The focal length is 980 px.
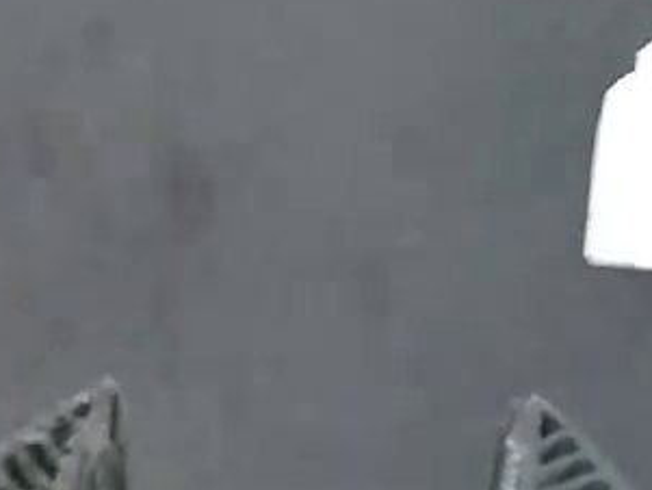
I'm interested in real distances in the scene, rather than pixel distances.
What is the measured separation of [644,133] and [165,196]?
119 millimetres

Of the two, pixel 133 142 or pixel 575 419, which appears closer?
pixel 133 142

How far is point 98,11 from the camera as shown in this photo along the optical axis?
248 mm

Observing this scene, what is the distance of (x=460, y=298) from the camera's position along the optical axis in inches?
10.47

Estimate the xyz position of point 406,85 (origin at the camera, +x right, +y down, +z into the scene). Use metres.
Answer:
(0.020, -0.041, 0.260)

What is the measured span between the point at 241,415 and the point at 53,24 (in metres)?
0.113

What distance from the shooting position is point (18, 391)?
250 millimetres

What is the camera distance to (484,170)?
0.265 metres

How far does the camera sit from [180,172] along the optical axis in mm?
253

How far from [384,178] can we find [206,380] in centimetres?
7.1

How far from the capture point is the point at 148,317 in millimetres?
255

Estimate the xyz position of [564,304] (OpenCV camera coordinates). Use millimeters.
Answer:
(62, 16, 270)

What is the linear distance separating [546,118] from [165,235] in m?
0.104

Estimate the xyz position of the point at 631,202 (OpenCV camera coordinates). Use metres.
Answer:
(0.075, -0.010, 0.255)

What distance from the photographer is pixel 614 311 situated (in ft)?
0.890

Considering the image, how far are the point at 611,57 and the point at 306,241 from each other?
9.1 centimetres

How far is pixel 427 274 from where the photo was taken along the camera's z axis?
0.867 ft

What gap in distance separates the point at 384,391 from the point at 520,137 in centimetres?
7.5

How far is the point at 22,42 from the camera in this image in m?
0.245
